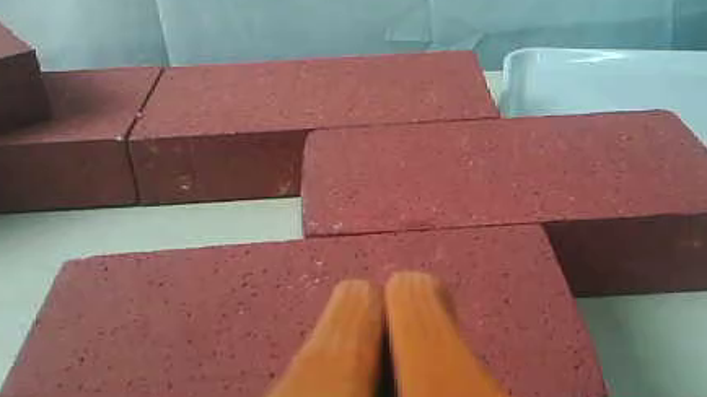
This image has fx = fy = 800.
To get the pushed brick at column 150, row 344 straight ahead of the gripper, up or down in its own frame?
It's down in the gripper's frame.
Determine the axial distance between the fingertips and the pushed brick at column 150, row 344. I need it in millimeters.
Around 184 millimeters forward.
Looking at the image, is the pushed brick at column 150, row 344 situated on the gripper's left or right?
The answer is left.
